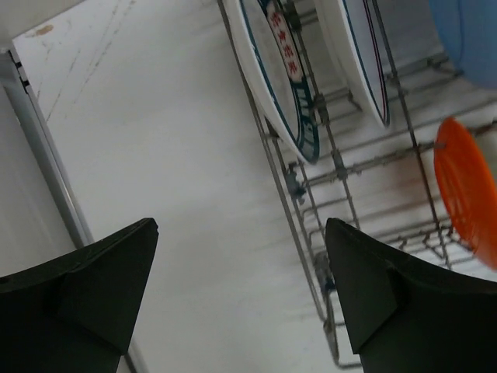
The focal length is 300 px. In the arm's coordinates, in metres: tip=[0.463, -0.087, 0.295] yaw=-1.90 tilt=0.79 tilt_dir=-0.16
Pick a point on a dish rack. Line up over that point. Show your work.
Dish rack: pixel (371, 180)
Going straight down, the gripper lands at: (279, 180)
Offset right in the picture ~ 0.120 m
Offset up in the picture ~ 0.000 m
Picture right, in the arm's axes = (cos(yaw), sin(yaw)) = (cos(-1.90), sin(-1.90)) = (-0.323, -0.946)
Picture up, in the arm's axes = (-sin(yaw), cos(yaw)) = (0.946, -0.323)
Move = offset right * picture right + offset up * picture up = 0.120 * (-0.323, -0.946) + 0.000 * (0.946, -0.323) = (-0.039, -0.114) m
New position = tip + move = (0.463, -0.087) + (-0.039, -0.114) = (0.424, -0.201) m
Distance to move = sqrt((-0.039)**2 + (-0.114)**2) = 0.120 m
Lined up before moving (within 0.02 m)? 0.120 >= 0.02, so no
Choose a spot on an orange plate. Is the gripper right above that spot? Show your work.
Orange plate: pixel (464, 179)
Going straight down, the gripper lands at: (279, 180)
Offset right in the picture ~ 0.170 m
Offset up in the picture ~ 0.012 m
Picture right, in the arm's axes = (cos(yaw), sin(yaw)) = (cos(-1.90), sin(-1.90)) = (-0.323, -0.946)
Picture up, in the arm's axes = (-sin(yaw), cos(yaw)) = (0.946, -0.323)
Move = offset right * picture right + offset up * picture up = 0.170 * (-0.323, -0.946) + 0.012 * (0.946, -0.323) = (-0.044, -0.165) m
New position = tip + move = (0.463, -0.087) + (-0.044, -0.165) = (0.419, -0.252) m
Distance to move = sqrt((-0.044)**2 + (-0.165)**2) = 0.171 m
Lined up (within 0.02 m)? 0.171 >= 0.02, so no
